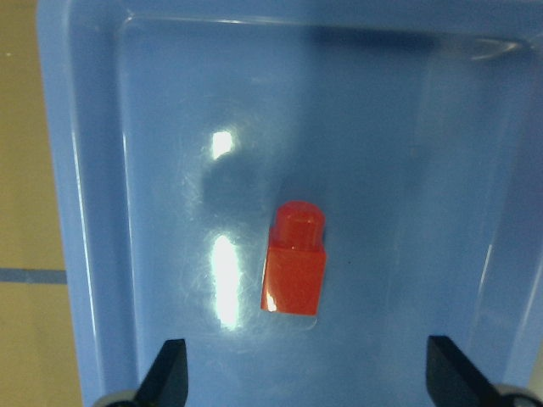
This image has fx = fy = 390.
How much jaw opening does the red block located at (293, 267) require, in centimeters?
3.0cm
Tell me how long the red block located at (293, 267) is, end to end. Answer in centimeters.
6.1cm
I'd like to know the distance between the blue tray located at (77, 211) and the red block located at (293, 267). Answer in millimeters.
114mm
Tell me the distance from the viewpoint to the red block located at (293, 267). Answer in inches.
8.1in
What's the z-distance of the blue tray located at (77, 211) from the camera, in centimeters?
20.1cm
